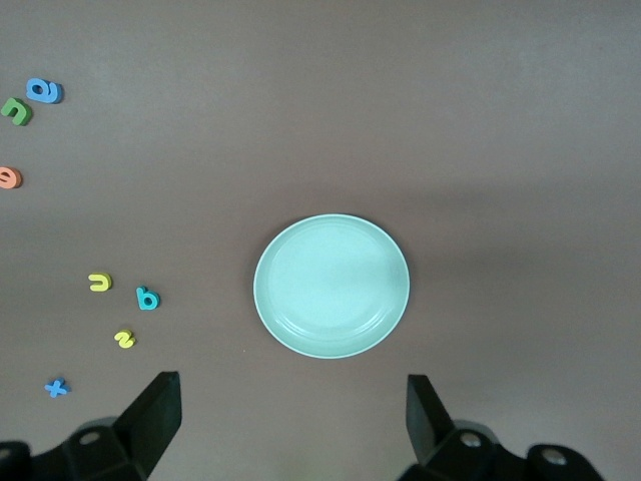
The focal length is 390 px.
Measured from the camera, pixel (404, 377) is 565 millimetres away.
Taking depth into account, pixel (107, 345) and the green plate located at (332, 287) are 322 millimetres apart.
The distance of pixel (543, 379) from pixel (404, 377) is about 212 millimetres.
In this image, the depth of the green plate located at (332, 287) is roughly 515 millimetres.
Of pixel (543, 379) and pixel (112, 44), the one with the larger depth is pixel (543, 379).
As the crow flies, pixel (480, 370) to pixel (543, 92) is 384 millimetres.
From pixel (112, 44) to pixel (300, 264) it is 332 millimetres.
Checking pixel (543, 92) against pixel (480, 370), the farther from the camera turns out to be pixel (480, 370).
